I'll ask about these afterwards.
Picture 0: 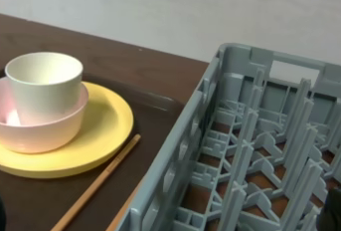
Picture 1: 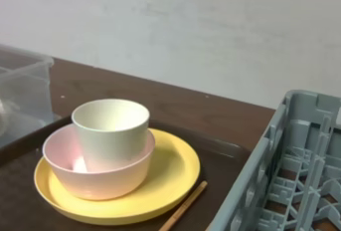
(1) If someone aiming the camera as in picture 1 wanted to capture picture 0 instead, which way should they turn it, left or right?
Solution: right
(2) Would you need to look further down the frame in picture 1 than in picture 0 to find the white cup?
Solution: yes
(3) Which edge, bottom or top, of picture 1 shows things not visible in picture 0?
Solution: top
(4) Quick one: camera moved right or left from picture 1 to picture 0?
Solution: right
